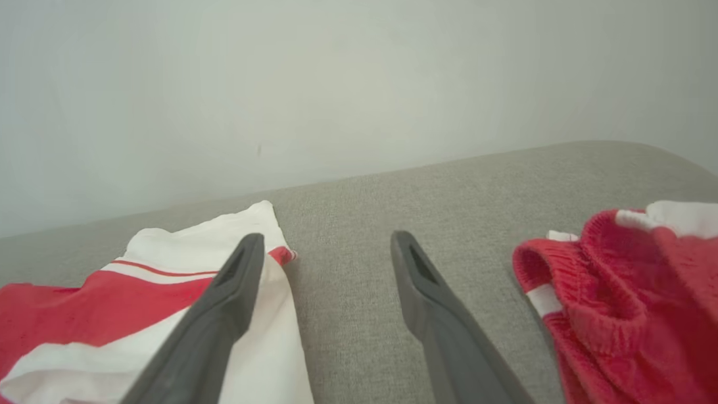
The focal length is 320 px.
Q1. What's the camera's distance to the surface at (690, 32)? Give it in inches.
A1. 14.5 in

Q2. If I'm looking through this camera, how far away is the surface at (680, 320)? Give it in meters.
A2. 0.119 m

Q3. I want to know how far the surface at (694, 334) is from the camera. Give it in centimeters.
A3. 11.2 cm

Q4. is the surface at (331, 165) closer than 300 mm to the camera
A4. No

